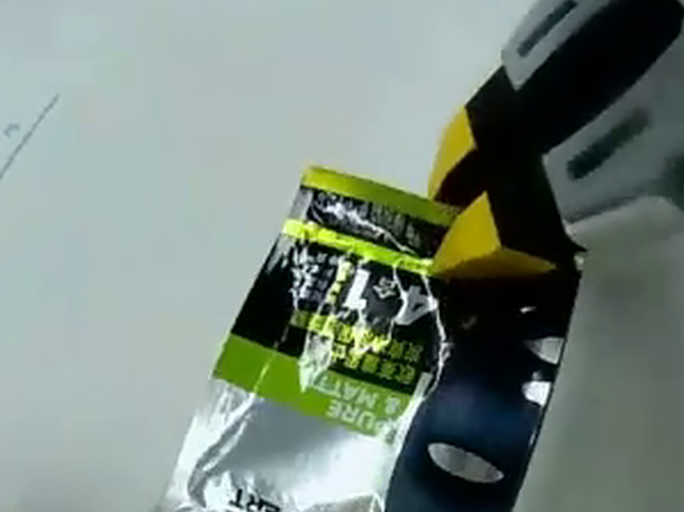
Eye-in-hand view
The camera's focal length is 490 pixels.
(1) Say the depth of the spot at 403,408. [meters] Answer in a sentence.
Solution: Relative to the camera, the spot at 403,408 sits at a depth of 0.16 meters.
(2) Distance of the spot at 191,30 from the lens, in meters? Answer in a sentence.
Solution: The spot at 191,30 lies at roughly 0.32 meters from the camera.
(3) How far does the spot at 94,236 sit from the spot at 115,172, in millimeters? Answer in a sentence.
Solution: The spot at 94,236 lies at a distance from the spot at 115,172 of about 42 millimeters.
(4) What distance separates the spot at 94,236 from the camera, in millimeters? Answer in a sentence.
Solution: The distance from the camera to the spot at 94,236 is 232 millimeters.
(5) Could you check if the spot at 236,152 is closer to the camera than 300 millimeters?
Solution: yes
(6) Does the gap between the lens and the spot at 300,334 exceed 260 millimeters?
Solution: no
